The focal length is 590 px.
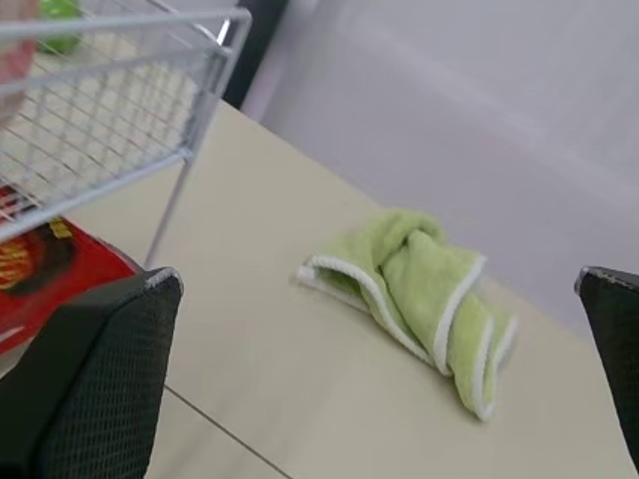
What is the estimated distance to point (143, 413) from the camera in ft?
0.274

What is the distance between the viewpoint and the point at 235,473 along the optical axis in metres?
0.322

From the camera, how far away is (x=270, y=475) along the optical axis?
33.0cm

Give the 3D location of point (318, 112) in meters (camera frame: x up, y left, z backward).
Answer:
(0.175, 0.000, -0.809)

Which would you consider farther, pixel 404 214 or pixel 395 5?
pixel 395 5

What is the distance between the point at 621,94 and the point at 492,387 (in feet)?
1.297

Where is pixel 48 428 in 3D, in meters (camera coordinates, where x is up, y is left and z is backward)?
(-0.019, 0.027, -0.060)

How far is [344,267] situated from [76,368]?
0.405 metres

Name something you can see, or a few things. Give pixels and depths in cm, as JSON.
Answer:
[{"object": "crumpled green cloth", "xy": [419, 295], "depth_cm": 45.0}]

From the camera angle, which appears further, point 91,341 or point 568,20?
point 568,20

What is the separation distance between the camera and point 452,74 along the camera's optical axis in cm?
71.2

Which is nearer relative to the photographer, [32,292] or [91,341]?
[91,341]

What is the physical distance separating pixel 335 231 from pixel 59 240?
1.076 ft

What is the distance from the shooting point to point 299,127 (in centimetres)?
83.0

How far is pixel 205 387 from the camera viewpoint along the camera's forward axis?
35.9 cm

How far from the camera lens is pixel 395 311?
1.530 feet

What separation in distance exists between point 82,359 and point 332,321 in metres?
0.401

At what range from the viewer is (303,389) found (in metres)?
0.393
